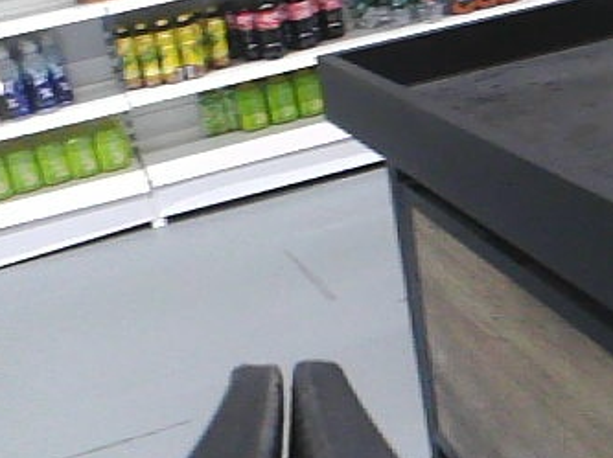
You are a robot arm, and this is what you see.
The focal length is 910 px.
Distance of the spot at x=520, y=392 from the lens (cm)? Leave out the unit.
113
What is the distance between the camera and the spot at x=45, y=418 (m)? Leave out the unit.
1.94
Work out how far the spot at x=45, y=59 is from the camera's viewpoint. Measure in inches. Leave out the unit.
110
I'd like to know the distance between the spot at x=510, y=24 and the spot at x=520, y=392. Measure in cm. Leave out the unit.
57
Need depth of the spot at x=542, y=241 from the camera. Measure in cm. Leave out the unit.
83
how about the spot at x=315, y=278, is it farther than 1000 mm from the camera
Yep
